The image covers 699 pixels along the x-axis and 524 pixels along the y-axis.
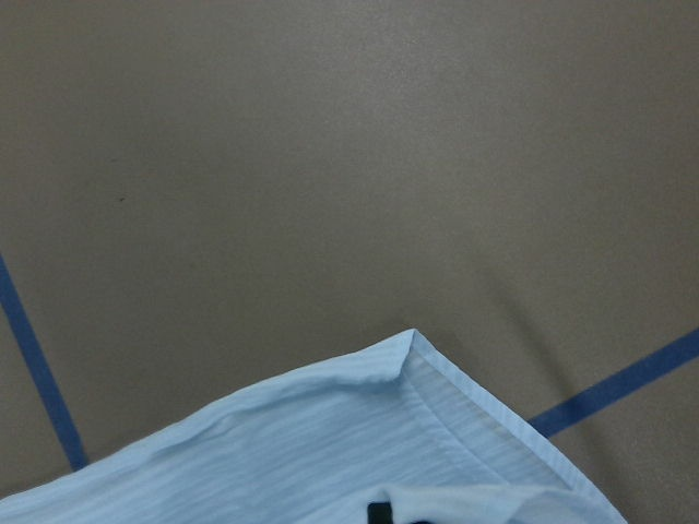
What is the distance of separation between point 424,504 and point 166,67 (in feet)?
0.774

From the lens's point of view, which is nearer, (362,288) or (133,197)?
(362,288)

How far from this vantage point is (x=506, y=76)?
23.2 centimetres

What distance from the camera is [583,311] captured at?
21.4cm

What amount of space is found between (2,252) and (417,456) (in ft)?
0.745

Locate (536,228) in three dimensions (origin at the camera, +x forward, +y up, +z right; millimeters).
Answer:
(221, 14, 81)

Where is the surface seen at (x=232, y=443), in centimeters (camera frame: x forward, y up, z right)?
(22.5, -8.2, -5.3)

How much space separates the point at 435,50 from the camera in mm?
239

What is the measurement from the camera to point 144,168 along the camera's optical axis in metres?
0.252

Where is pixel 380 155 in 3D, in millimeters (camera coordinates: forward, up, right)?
(237, 49, 14)

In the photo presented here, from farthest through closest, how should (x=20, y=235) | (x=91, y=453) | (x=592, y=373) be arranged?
(x=20, y=235) → (x=91, y=453) → (x=592, y=373)

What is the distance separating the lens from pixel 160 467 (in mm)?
227

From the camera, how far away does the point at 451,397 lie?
0.708ft

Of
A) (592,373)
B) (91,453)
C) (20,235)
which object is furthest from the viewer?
(20,235)

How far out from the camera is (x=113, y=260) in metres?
0.248

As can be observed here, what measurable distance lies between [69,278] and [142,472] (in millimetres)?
100

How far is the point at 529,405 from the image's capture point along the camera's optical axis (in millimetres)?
213

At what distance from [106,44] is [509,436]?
0.274 m

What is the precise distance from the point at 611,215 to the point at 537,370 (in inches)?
2.90

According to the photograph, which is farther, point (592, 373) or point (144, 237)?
point (144, 237)

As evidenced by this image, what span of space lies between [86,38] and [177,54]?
0.052 metres

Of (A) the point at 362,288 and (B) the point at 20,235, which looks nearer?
(A) the point at 362,288

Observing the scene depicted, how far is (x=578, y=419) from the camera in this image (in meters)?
0.209
